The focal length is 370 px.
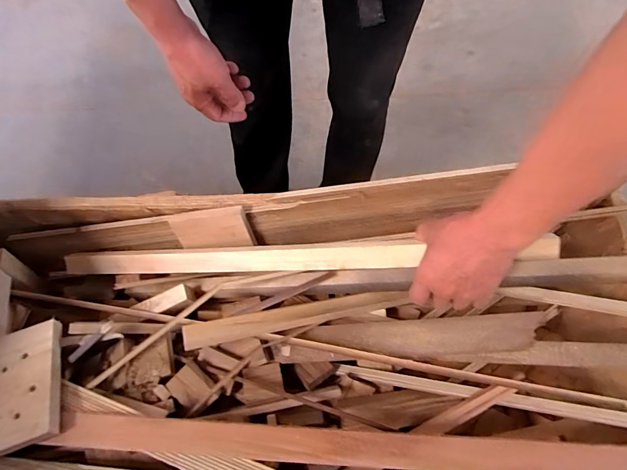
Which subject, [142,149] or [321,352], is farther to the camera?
[142,149]

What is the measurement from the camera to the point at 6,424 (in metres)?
0.400

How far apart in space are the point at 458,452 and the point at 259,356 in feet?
0.854

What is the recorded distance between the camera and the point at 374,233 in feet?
1.840

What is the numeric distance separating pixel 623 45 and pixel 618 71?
0.75 inches

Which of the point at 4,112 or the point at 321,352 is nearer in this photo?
the point at 321,352

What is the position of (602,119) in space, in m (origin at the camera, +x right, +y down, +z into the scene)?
(0.200, -0.080, 0.252)

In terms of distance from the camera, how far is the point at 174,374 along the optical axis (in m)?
0.470

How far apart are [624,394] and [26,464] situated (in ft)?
2.476

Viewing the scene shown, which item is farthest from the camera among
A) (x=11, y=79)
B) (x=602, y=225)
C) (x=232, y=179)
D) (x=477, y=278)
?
(x=11, y=79)

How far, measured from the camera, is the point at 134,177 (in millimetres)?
1165

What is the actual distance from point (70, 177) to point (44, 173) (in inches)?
3.20

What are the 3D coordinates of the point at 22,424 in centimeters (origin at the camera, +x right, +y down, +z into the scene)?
(-31.6, 20.6, 39.9)

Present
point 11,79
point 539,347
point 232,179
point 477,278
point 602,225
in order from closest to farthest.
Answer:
point 477,278
point 539,347
point 602,225
point 232,179
point 11,79

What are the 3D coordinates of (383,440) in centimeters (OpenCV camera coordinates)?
(7.8, 23.0, 40.6)

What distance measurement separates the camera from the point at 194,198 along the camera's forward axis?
0.539 m

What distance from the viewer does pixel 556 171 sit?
286 mm

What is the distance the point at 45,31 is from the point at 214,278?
140.6 centimetres

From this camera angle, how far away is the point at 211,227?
52.9 cm

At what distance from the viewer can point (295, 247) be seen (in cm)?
50.5

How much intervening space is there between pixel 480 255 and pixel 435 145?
0.844 meters

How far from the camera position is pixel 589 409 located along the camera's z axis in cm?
43.0

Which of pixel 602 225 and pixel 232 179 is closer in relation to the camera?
pixel 602 225
